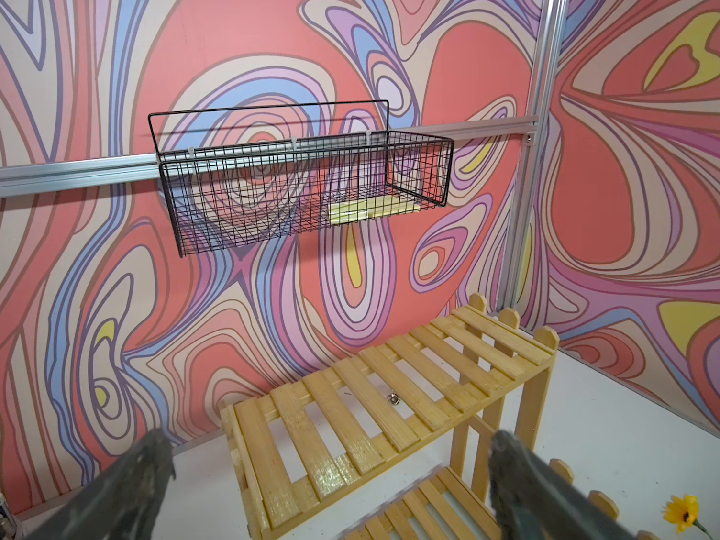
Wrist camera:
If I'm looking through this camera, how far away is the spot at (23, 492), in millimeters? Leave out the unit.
440
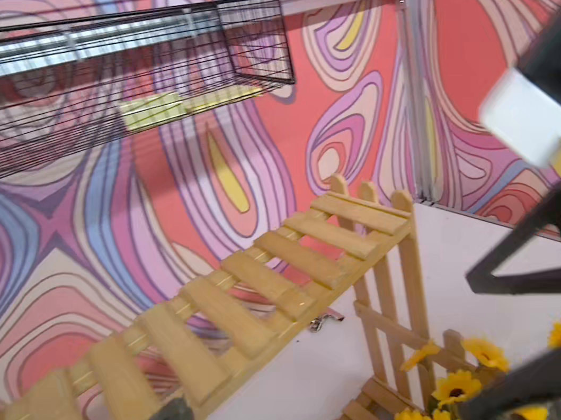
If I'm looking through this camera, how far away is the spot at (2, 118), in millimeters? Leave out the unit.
474
